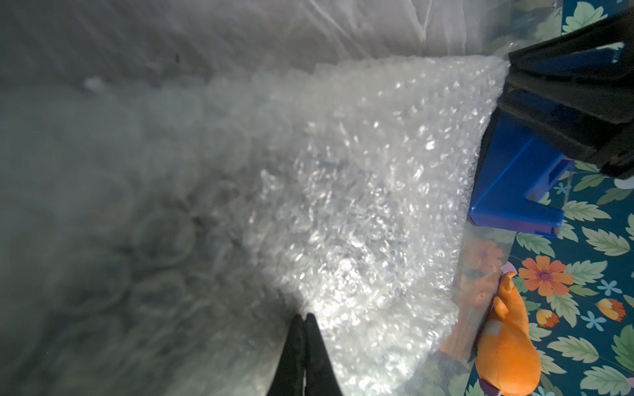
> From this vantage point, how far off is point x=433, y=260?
6.1 in.
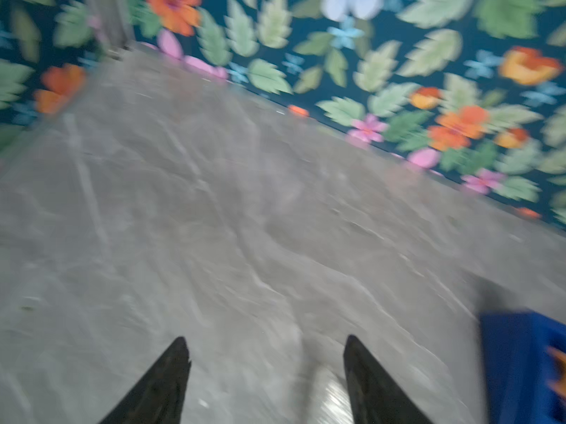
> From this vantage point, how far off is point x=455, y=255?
15.6 in.
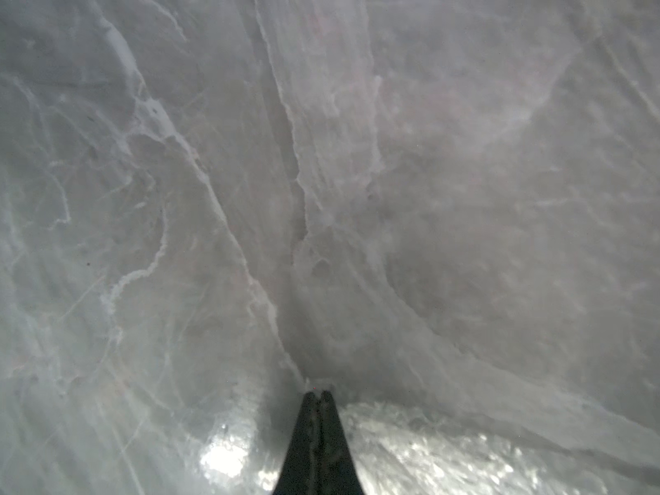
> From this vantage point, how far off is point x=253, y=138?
3.6 in.
